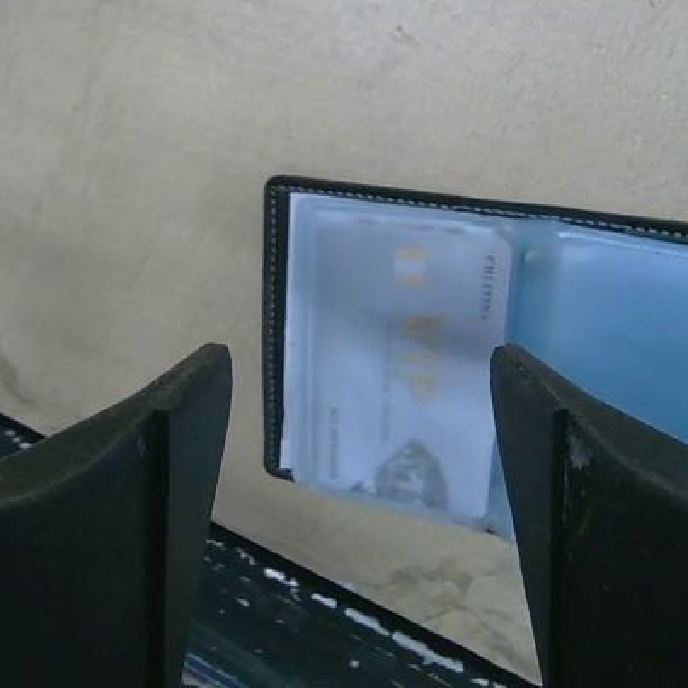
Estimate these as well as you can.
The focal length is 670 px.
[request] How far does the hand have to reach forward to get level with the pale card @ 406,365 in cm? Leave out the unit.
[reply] 2.4
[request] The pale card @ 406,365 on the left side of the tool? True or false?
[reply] false
